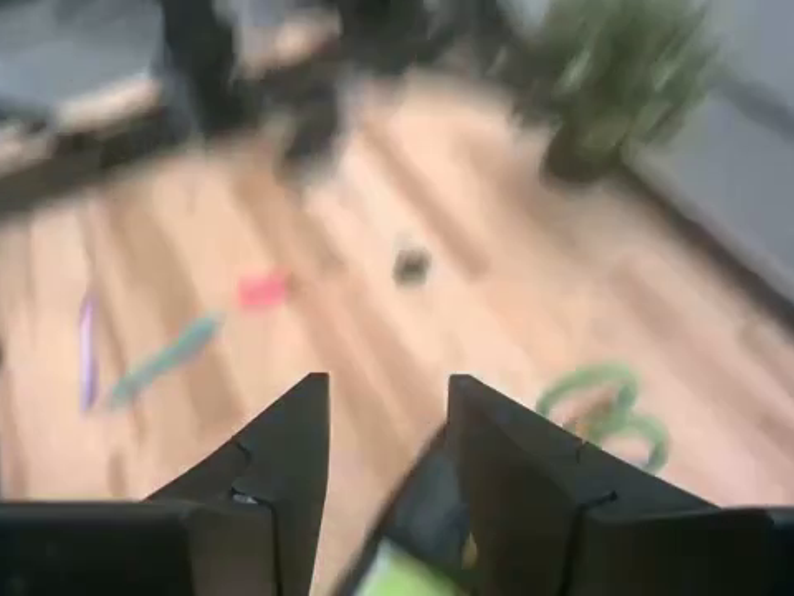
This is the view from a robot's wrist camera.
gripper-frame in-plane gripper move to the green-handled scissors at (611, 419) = 230 millimetres to the right, 210 millimetres down.
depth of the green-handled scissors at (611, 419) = 476 millimetres.
